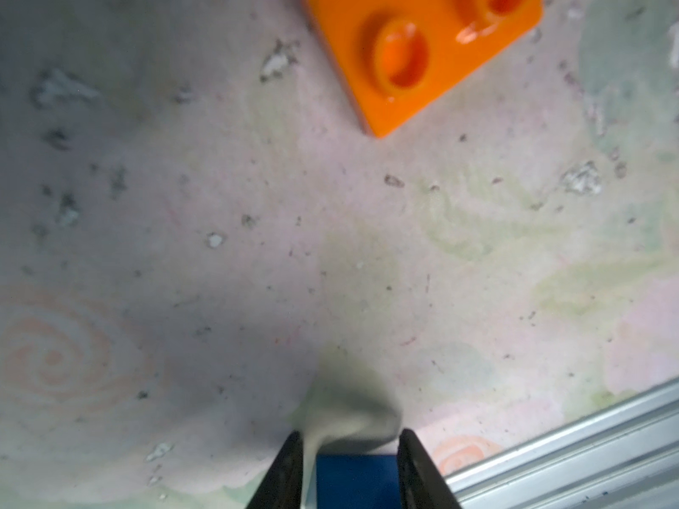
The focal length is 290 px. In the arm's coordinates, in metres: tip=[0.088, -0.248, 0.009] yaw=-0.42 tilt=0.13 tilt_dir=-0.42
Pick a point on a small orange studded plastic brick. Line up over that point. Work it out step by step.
Small orange studded plastic brick: pixel (406, 48)
Spot straight below the gripper: (346, 438)
Offset right in the image ≈ 0.008 m
Offset up in the image ≈ 0.097 m
Image right, in the arm's axes = (cos(yaw), sin(yaw)) = (cos(-0.42), sin(-0.42)) = (0.913, -0.408)
Image up, in the arm's axes = (-sin(yaw), cos(yaw)) = (0.408, 0.913)
Move = offset right × image right + offset up × image up = 0.008 × (0.913, -0.408) + 0.097 × (0.408, 0.913) = (0.047, 0.085) m
New position = tip + move = (0.088, -0.248) + (0.047, 0.085) = (0.135, -0.163) m
Distance to move = √(0.047² + 0.085²) = 0.097 m
Already lined up (within 0.02 m)? 0.097 ≥ 0.02, so no
